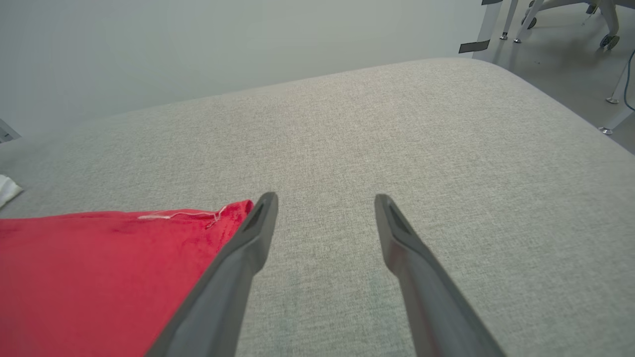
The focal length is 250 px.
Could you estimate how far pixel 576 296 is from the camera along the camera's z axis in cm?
12.6

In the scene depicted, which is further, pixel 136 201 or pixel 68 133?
pixel 68 133

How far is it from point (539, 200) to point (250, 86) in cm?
55.1

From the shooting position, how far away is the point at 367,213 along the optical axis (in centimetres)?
17.4

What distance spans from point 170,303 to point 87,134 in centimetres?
30.3

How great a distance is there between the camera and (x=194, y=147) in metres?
0.251

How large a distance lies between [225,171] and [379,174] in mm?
134

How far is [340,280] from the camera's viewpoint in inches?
5.73

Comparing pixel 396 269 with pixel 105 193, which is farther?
pixel 105 193

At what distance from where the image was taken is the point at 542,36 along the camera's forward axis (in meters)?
1.260

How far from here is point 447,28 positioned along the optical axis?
50.5 centimetres

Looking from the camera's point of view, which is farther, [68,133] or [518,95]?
[68,133]

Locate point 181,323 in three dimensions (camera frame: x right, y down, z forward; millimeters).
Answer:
(-30, 33, 54)

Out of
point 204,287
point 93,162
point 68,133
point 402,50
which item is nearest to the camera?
point 204,287

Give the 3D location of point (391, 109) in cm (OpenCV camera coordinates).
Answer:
(8.0, -7.3, 26.2)

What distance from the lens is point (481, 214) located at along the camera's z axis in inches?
6.48

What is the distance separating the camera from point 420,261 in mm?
73

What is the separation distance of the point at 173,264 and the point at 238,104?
217 millimetres

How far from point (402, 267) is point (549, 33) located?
6.285ft

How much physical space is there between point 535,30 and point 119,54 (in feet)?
6.303

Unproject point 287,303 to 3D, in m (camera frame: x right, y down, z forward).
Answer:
(-0.017, 0.074, 0.141)

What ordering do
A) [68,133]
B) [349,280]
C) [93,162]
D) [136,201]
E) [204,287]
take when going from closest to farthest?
[204,287] < [349,280] < [136,201] < [93,162] < [68,133]

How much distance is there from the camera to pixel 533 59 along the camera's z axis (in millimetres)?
1087
